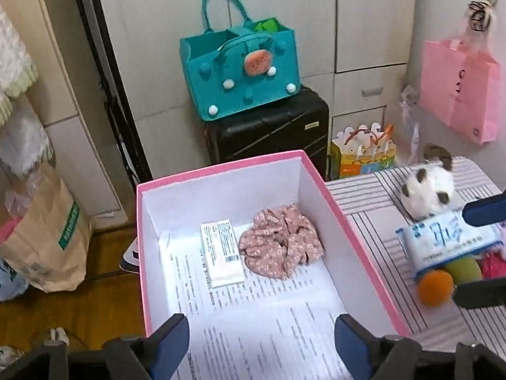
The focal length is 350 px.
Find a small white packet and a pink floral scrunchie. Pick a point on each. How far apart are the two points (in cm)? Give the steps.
Small white packet: pixel (222, 259), depth: about 42.2 cm
Pink floral scrunchie: pixel (281, 246), depth: about 41.6 cm
Offset across the image: about 7.3 cm
Depth offset = 42.2 - 41.6 = 0.6 cm
Total distance = sqrt(offset across the image^2 + depth offset^2) = sqrt(7.3^2 + 0.6^2) = 7.3 cm
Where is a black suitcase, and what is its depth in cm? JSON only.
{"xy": [268, 130], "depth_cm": 92.5}
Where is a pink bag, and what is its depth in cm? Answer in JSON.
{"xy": [459, 88], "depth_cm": 88.7}
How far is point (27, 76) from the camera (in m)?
0.715
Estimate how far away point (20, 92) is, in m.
0.720
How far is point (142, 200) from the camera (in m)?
0.394
